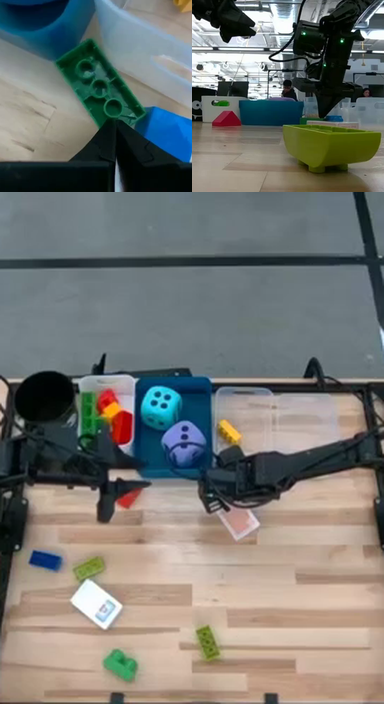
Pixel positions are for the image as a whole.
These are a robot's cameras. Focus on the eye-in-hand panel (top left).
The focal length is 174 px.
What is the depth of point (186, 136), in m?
0.104
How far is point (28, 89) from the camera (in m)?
0.137
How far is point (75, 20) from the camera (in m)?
0.095
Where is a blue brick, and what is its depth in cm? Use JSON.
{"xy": [168, 133], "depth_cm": 10.4}
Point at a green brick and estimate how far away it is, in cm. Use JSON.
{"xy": [98, 89], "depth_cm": 12.1}
